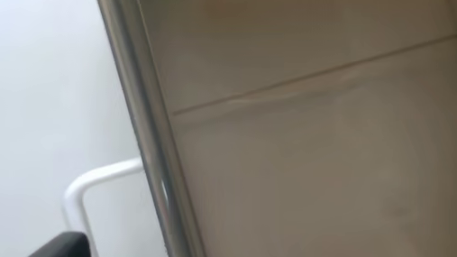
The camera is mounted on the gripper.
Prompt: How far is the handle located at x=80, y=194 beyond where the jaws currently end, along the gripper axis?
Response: approximately 0.123 meters

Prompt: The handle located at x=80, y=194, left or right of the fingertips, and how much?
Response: left by 0.093 meters

